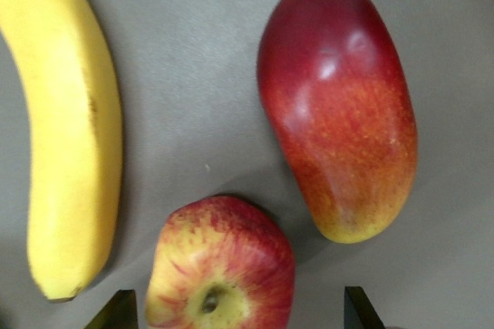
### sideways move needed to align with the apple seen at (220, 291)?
From here, 0.8 centimeters left.

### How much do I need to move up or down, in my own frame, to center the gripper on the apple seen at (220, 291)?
Target offset 1.2 centimeters up.

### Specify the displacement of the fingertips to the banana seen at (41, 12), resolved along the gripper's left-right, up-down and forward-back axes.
8.3 centimeters left, 12.6 centimeters up and 0.9 centimeters back, gripper frame.

